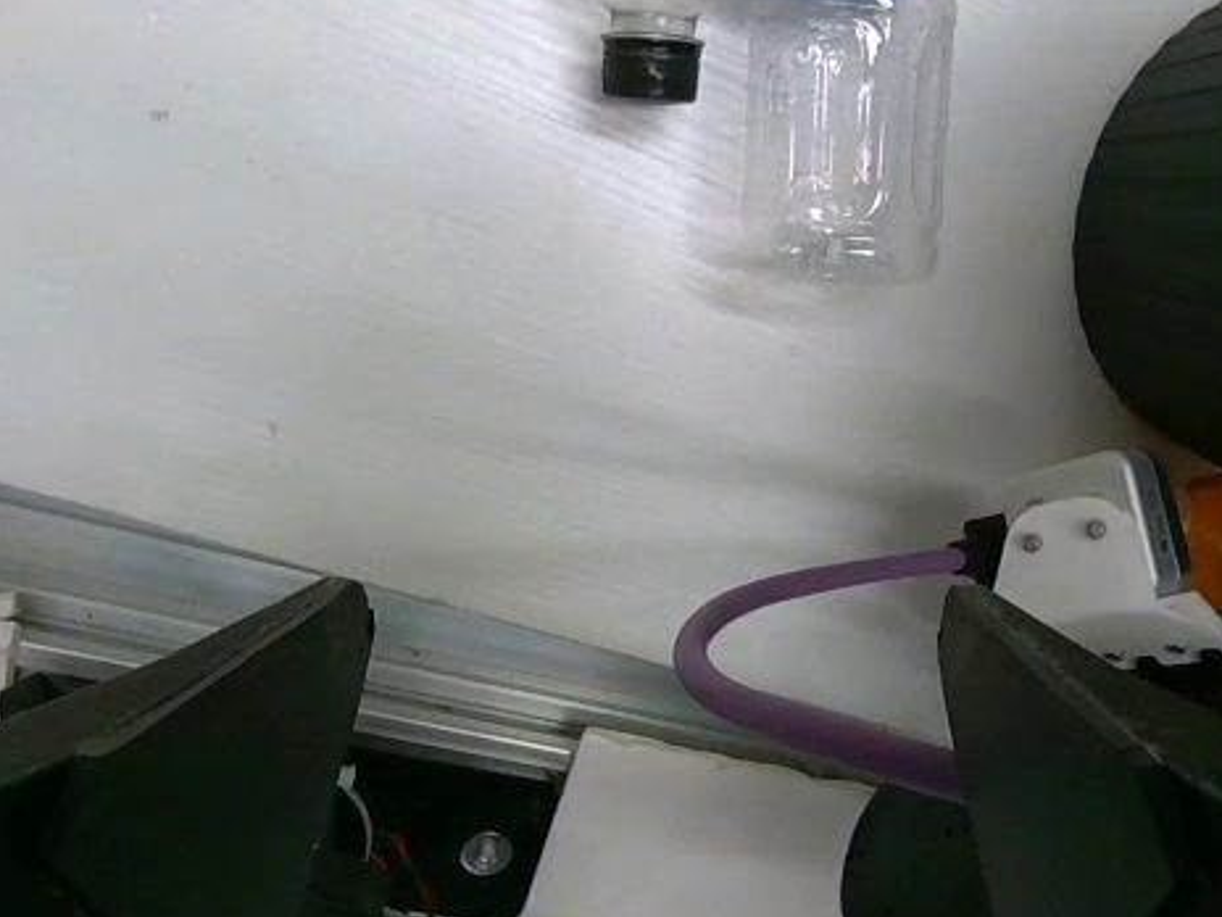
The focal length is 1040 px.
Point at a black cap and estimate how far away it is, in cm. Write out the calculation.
Position in the image: (649, 69)
Opposite edges: (605, 66), (700, 71)
Size in the image = sqrt((700 - 605)^2 + (71 - 66)^2) = 95 px
Actual size: about 2.9 cm
Distance = focal length * actual size / size in the image = 1040 * 2.9 / 95 = 31.7 cm
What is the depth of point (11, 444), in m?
0.34
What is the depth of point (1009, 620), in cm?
12.7
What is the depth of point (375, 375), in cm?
35.7
